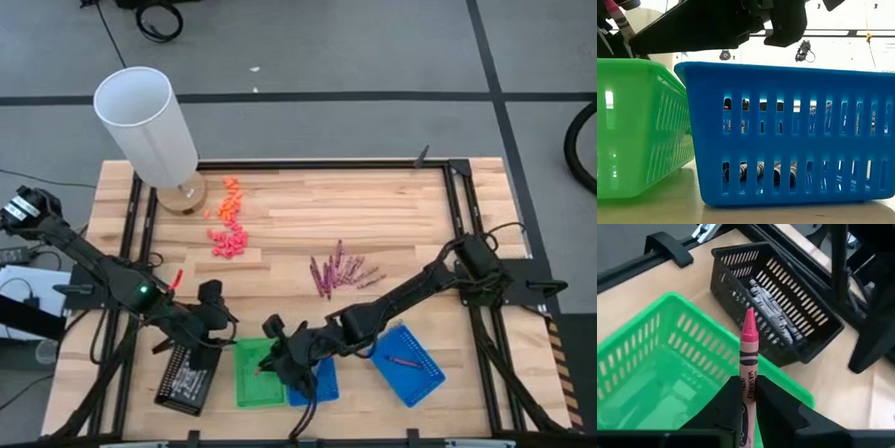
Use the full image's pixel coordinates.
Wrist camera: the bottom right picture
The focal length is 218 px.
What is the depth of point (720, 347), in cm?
19.1
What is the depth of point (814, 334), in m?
0.290
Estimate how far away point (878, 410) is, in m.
0.306
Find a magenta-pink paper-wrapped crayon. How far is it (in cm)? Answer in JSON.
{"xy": [747, 355], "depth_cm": 9.7}
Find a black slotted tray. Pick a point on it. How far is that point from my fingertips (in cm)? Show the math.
Where the fingertips would meet: pixel (751, 383), depth ≈ 10.9 cm
Black slotted tray: pixel (775, 298), depth ≈ 31.5 cm
Forward = object depth - fingertip depth = 31.5 - 10.9 = 20.6 cm
Right of the fingertips ≈ 5.4 cm
Down from the fingertips ≈ -8.8 cm
Total distance = sqrt(forward^2 + right^2 + down^2) = sqrt(20.6^2 + 5.4^2 + (-8.8)^2) = 23.0 cm
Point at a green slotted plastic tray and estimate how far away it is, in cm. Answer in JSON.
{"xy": [597, 381], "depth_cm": 14.0}
